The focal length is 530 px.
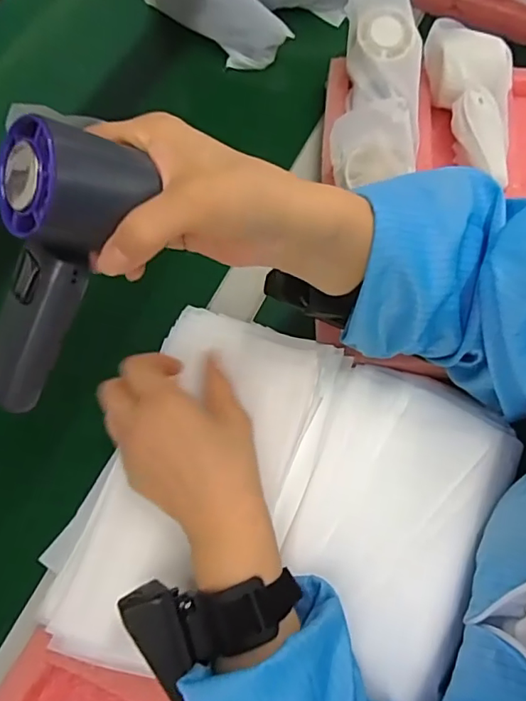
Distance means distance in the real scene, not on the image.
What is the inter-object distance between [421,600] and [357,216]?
0.252 m

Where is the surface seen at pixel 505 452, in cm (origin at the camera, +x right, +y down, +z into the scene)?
(17.8, 7.6, 37.3)

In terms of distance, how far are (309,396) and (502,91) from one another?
342mm

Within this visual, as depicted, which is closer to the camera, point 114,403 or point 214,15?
point 114,403

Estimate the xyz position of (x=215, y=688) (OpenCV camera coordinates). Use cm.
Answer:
(-2.3, 17.1, 25.5)

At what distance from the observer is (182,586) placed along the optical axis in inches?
13.25

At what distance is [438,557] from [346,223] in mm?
231

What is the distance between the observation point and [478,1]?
1.896 ft

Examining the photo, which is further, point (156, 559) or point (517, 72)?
point (517, 72)

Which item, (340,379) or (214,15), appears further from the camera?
(214,15)

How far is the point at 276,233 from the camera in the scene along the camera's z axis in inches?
11.30

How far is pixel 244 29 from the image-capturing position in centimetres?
56.6

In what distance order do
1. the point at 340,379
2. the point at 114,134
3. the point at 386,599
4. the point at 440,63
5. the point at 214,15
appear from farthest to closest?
the point at 214,15
the point at 440,63
the point at 340,379
the point at 386,599
the point at 114,134

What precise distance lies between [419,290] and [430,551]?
0.178 metres

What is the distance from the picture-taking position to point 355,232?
31.0 centimetres

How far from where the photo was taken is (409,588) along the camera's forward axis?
1.112 ft

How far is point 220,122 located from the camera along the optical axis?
1.971 feet

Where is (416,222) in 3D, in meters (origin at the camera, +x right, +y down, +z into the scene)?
(0.095, -0.077, 0.325)

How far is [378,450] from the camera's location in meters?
0.378

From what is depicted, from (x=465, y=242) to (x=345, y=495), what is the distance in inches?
7.58

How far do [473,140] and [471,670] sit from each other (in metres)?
0.414

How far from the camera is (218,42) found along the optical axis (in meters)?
0.585

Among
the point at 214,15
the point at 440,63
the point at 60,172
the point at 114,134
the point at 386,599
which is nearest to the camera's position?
the point at 60,172
